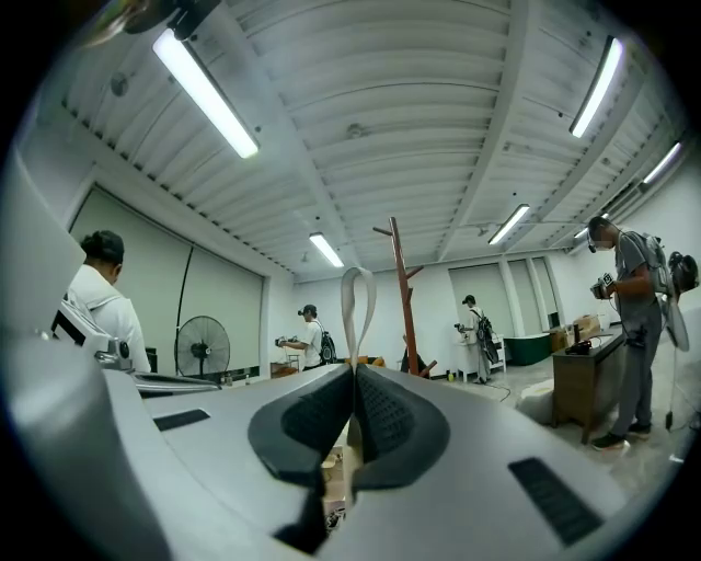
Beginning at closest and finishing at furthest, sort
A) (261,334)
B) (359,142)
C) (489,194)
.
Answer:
(359,142)
(489,194)
(261,334)

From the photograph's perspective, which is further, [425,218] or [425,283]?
[425,283]

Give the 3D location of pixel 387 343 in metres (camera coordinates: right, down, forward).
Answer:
(0.987, 1.757, 4.591)

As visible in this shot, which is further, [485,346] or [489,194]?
[485,346]

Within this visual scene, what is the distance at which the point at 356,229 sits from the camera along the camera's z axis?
341.6 cm

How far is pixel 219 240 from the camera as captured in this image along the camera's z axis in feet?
9.643

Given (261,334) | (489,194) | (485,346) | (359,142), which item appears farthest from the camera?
(261,334)

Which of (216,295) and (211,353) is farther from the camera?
(216,295)

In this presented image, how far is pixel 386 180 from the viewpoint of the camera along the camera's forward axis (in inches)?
88.95

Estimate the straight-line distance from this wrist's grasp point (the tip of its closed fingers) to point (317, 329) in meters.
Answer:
2.711

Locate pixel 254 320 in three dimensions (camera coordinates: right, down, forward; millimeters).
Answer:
(-2692, 1039, 4124)

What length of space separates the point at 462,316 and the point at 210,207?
661.9cm

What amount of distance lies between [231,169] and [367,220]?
2.468 meters

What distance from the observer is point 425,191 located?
2.450m

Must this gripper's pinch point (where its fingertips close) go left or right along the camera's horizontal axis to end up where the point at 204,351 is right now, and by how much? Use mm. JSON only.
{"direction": "left", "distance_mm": 2094}

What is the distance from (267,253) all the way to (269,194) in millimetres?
2089

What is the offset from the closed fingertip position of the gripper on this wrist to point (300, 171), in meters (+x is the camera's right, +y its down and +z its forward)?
(-0.640, -1.430, 1.683)

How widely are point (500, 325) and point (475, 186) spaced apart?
4369mm

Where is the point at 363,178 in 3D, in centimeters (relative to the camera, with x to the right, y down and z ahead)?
(14.9, -153.6, 220.8)

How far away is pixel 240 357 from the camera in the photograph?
11.478 feet

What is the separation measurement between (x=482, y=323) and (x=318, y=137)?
14.928 feet

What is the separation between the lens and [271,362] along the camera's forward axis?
4111 millimetres

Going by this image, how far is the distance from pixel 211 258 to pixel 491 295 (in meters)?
7.657

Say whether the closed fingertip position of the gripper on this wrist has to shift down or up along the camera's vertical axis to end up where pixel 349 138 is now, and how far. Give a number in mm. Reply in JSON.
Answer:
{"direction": "up", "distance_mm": 1783}

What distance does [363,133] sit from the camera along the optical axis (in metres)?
1.569

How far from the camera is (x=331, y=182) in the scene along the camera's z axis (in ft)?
7.386

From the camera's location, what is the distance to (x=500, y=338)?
134.72 inches
